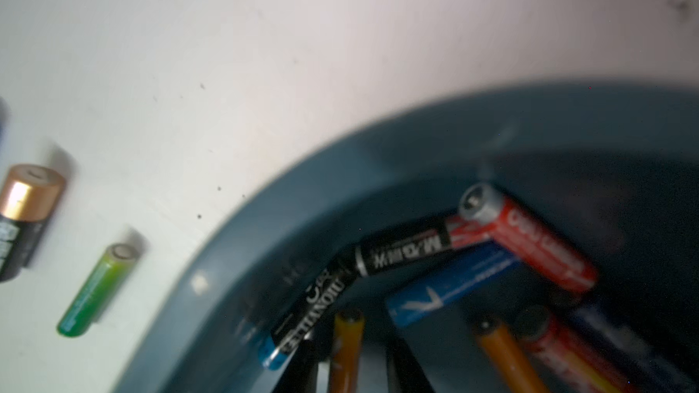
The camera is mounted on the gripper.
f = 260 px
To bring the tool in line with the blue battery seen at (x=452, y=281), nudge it right.
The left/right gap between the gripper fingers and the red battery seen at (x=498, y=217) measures 4.1 cm to the right.
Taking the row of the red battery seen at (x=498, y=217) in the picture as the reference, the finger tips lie below it.
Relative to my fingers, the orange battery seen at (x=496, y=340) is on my right.
